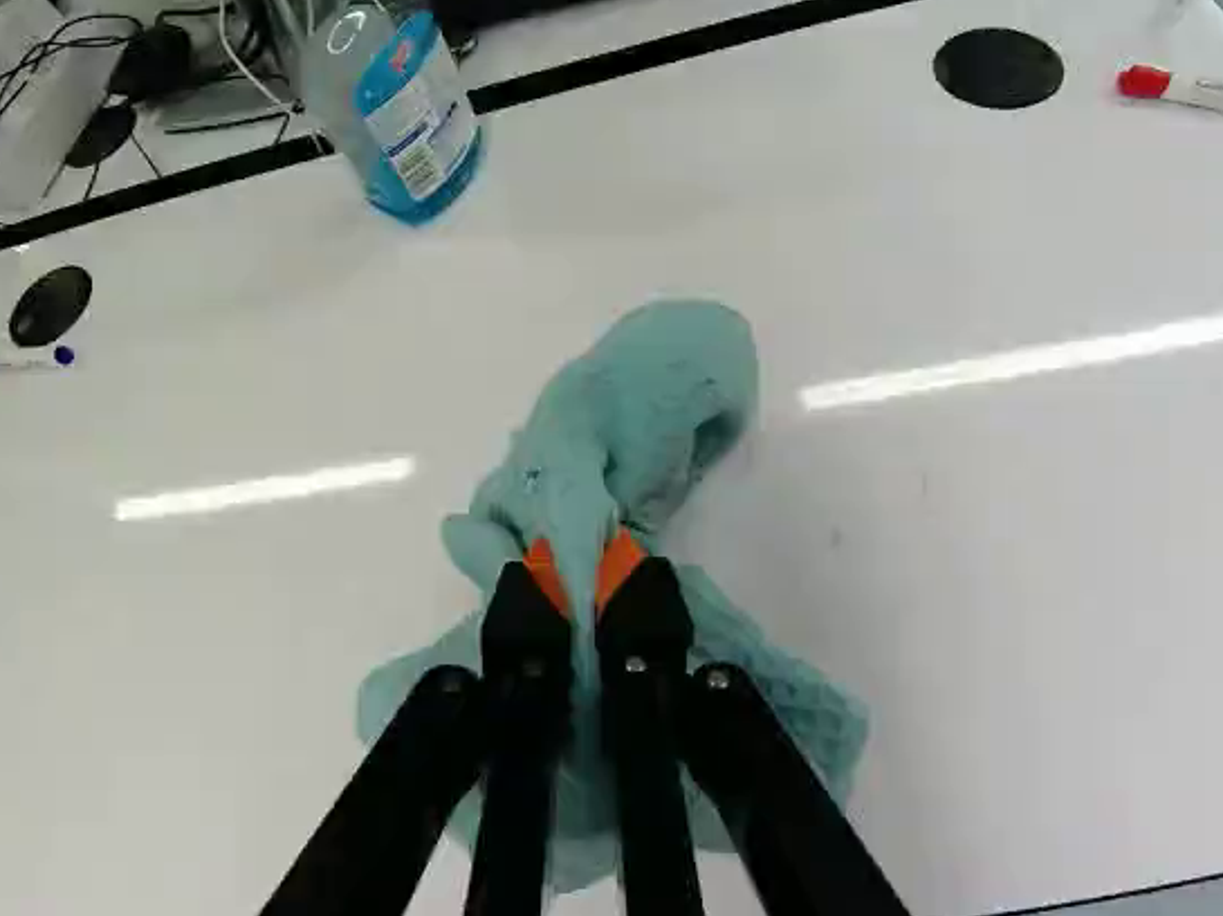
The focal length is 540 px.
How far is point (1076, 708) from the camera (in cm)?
25.3
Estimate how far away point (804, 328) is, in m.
0.351
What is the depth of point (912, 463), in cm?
30.9
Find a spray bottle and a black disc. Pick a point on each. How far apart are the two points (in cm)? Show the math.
Spray bottle: at (420, 106), depth ≈ 37.8 cm
Black disc: at (997, 70), depth ≈ 39.6 cm
Offset across the image ≈ 43.2 cm
Depth offset = 39.6 - 37.8 = 1.8 cm
Total distance = sqrt(offset across the image^2 + depth offset^2) = sqrt(43.2^2 + 1.8^2) = 43.2 cm
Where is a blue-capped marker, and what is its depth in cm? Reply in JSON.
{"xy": [19, 362], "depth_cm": 46.2}
